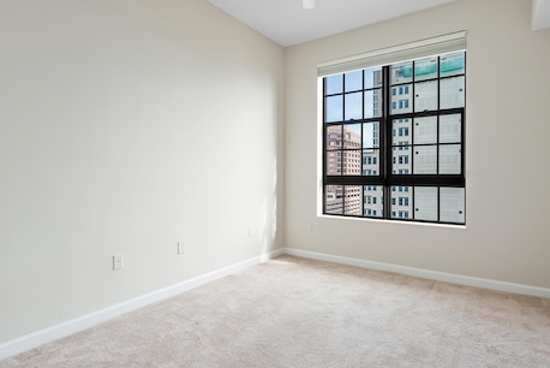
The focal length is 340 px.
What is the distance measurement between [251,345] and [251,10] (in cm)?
302

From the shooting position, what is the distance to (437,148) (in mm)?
3390

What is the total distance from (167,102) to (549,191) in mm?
3281

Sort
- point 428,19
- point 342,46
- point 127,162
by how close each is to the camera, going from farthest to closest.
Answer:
point 342,46, point 428,19, point 127,162

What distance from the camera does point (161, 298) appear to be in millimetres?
2932

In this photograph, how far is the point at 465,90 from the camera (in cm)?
306

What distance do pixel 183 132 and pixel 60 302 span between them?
5.04 ft

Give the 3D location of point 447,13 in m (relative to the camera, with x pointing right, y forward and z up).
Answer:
(1.67, 3.09, 1.64)

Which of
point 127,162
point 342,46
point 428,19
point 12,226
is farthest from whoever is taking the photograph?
point 342,46

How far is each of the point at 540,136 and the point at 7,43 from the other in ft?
12.6

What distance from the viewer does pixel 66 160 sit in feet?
7.65

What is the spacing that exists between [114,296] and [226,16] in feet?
9.11

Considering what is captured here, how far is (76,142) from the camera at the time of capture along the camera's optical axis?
2.38m

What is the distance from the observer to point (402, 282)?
3.22m

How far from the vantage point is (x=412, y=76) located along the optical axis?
139 inches

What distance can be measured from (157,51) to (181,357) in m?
2.29

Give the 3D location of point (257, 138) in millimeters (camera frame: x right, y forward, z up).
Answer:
(-189, 3937, 528)

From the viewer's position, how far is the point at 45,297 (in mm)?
2262

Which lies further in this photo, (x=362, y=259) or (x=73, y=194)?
(x=362, y=259)

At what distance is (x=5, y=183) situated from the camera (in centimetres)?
207

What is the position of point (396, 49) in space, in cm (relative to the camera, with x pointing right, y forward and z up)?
(129, 342, 141)

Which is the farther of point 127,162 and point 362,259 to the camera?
point 362,259

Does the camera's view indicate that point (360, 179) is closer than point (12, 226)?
No
